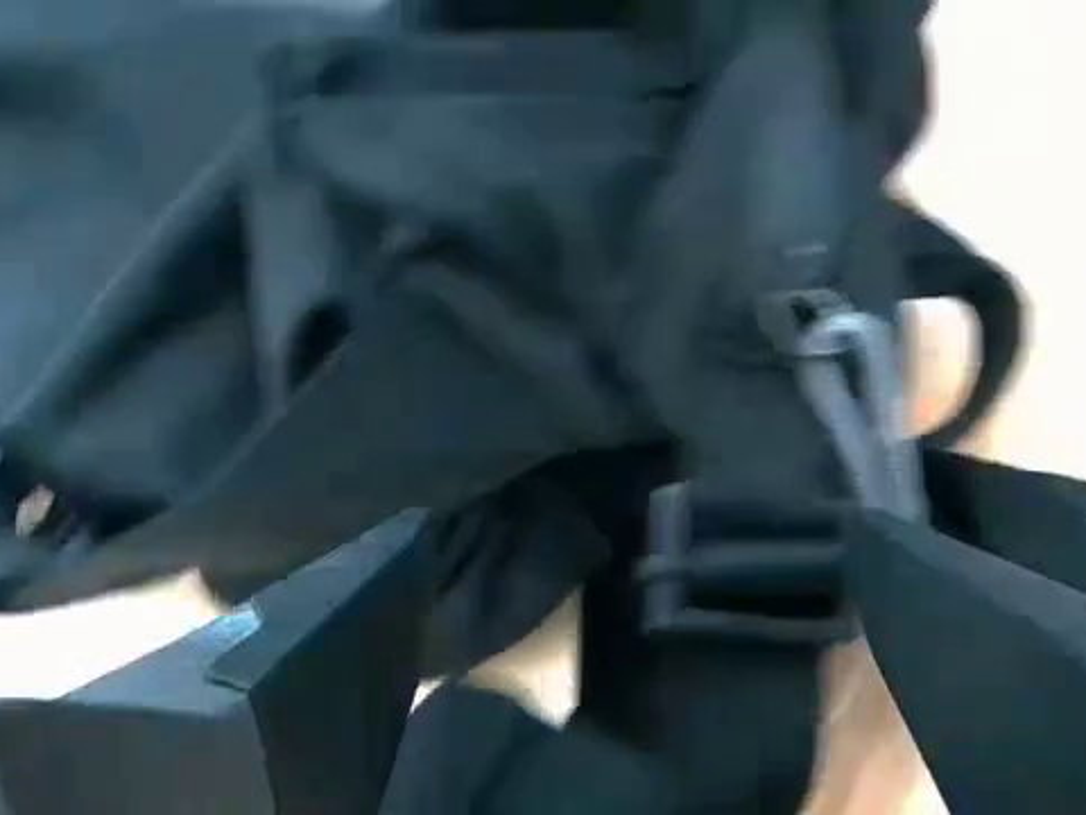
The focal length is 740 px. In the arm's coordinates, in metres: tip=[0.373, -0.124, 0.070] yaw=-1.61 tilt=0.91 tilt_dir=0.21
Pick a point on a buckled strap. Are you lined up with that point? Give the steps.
Buckled strap: pixel (743, 576)
Where the gripper would land if lowered straight down: (676, 580)
Gap right in the picture ≈ 0.011 m
Gap up in the picture ≈ 0.000 m
Picture right, in the arm's axes = (cos(yaw), sin(yaw)) = (cos(-1.61), sin(-1.61)) = (-0.039, -0.999)
Picture up, in the arm's axes = (-sin(yaw), cos(yaw)) = (0.999, -0.039)
Move = gap right × picture right + gap up × picture up = 0.011 × (-0.039, -0.999) + 0.000 × (0.999, -0.039) = (0.000, -0.011) m
New position = tip + move = (0.373, -0.124) + (0.000, -0.011) = (0.373, -0.135) m
Length of the move = √(0.000² + (-0.011)²) = 0.011 m
Lined up (within 0.02 m)? 0.011 < 0.02, so yes
